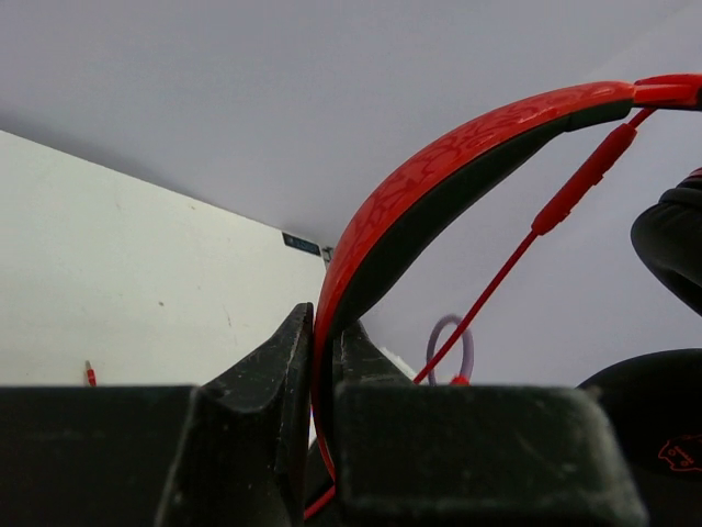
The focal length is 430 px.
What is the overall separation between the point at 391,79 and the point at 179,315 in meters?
0.47

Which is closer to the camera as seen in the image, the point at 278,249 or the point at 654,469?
the point at 654,469

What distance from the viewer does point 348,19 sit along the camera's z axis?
554 mm

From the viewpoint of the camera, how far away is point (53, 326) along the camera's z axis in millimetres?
482

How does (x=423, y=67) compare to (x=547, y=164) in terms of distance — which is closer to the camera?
(x=423, y=67)

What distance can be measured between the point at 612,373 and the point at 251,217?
29.28 inches

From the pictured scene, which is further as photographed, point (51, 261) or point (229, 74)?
point (229, 74)

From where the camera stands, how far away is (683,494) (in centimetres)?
13.4

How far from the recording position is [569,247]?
707 mm

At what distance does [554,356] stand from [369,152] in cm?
46.6

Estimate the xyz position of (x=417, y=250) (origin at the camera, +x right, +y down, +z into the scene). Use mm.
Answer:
(19, -4, 113)

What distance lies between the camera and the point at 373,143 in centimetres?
76.2

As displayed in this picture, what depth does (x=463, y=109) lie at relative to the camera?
0.75 metres

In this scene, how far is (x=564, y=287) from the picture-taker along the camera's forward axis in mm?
700

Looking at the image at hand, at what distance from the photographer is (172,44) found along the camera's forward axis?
52.3 centimetres

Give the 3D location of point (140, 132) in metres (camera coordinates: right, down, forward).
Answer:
(-0.292, -0.195, 0.618)

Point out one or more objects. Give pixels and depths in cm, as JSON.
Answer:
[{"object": "black-and-red headband", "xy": [440, 187], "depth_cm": 10.3}]

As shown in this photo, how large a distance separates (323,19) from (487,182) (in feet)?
1.74
